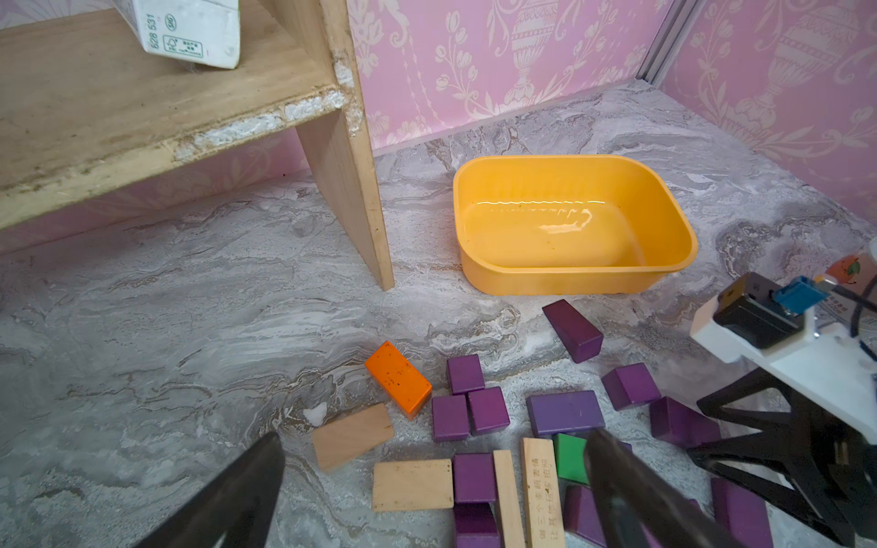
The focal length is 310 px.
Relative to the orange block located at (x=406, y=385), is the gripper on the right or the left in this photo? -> Right.
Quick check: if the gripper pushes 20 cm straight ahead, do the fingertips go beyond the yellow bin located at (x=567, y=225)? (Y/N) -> N.
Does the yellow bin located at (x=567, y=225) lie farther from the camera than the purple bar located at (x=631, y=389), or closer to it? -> Farther.
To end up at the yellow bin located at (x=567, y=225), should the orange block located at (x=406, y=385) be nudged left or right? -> Right.
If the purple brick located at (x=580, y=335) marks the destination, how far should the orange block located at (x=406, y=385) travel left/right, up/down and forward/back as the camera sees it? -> Right by 17 cm / up by 3 cm / forward by 3 cm.
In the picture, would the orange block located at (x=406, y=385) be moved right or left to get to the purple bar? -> Right.
